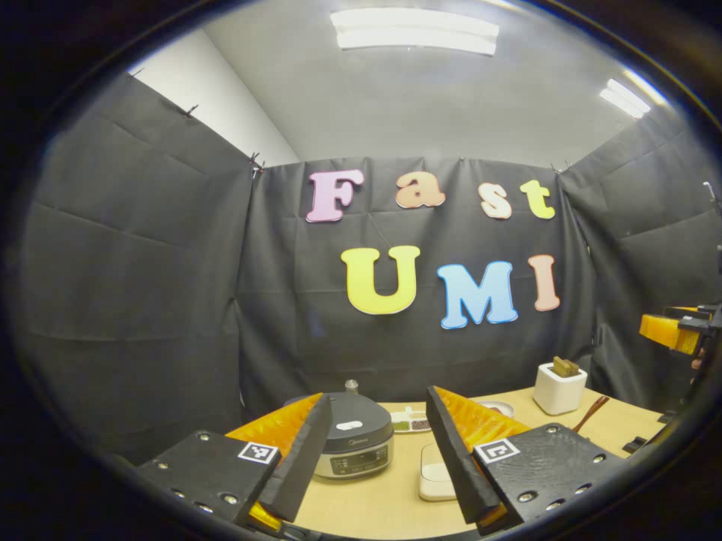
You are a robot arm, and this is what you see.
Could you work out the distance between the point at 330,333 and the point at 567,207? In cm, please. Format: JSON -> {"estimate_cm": 156.6}
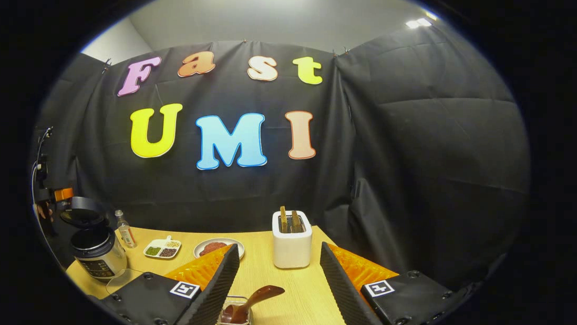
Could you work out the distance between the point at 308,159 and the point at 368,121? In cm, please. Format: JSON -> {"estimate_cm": 43.8}
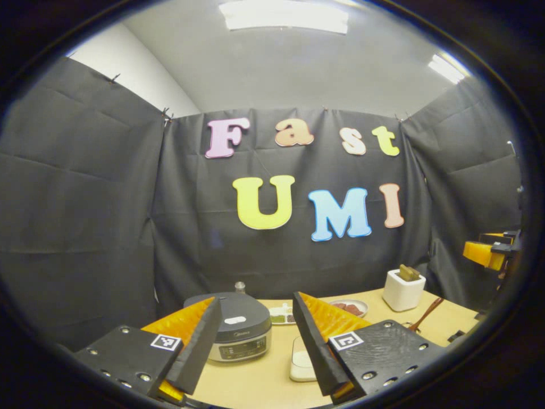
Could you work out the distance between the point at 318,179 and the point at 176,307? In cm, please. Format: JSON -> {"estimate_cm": 129.0}
